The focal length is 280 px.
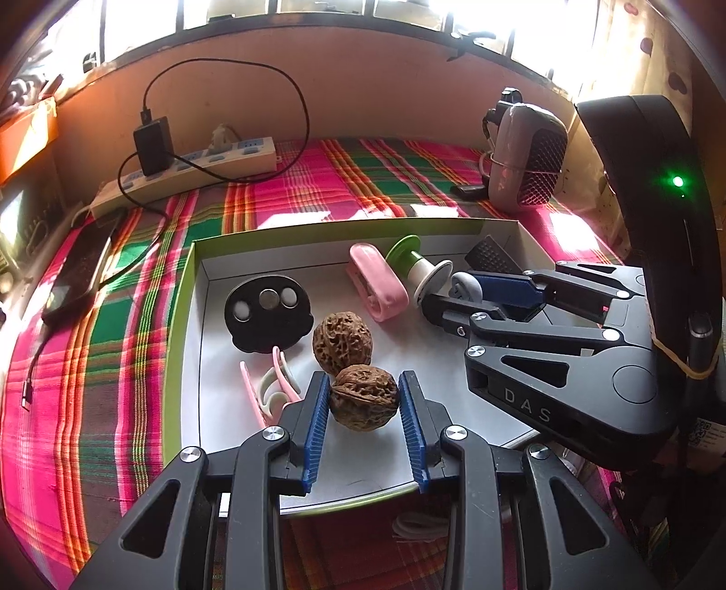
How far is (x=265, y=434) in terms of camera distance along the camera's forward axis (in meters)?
0.08

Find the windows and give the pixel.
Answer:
[521, 22]

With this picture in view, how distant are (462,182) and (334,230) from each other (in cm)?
24.7

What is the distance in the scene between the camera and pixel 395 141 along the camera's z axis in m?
0.41

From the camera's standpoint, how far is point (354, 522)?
3.76 inches

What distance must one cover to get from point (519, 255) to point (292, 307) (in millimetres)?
182

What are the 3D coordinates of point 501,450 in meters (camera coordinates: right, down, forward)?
(0.043, 0.044, 0.071)

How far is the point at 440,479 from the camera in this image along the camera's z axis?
0.06 meters

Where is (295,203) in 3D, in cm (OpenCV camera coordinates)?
(-6.3, -9.9, 24.5)

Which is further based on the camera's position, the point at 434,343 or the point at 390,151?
the point at 390,151

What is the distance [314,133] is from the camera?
374 mm

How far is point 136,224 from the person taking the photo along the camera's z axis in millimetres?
216

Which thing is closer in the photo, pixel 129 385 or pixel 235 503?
pixel 235 503

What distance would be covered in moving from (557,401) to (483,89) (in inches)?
21.31

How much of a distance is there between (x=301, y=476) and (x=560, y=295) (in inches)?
6.08

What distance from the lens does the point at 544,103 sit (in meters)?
0.39

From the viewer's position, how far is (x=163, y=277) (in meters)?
0.17

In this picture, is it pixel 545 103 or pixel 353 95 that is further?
pixel 545 103
